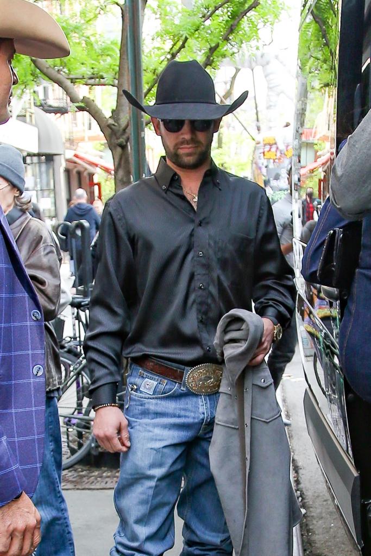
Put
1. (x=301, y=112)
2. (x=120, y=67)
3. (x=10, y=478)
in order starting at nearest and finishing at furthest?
(x=10, y=478) → (x=301, y=112) → (x=120, y=67)

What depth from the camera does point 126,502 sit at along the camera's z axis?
2.63m

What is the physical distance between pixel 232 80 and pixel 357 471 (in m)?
11.4

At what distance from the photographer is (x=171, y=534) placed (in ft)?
8.93

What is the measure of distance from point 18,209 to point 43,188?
2860 cm

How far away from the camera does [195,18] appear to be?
5.18 meters

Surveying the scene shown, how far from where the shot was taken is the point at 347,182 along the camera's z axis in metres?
1.95

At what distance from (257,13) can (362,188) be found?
12.9ft

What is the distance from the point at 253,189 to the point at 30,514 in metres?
1.60

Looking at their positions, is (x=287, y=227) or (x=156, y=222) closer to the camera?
(x=156, y=222)

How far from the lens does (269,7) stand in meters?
5.41

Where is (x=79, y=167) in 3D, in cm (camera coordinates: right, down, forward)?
(-570, -595, 3962)

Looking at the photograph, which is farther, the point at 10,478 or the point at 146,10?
the point at 146,10

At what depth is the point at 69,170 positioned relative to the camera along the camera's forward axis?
39.1 meters

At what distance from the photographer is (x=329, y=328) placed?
293 cm

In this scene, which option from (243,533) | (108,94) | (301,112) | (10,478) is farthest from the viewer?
(108,94)

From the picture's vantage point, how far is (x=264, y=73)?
667 inches

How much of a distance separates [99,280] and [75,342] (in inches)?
114

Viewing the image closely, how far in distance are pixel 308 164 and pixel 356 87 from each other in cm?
110

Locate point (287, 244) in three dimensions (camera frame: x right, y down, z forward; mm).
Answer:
(794, -266, 5754)

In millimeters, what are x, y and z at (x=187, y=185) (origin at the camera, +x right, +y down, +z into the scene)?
(6, -361, 2883)

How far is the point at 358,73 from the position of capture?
2.55 metres

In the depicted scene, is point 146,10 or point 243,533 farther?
point 146,10
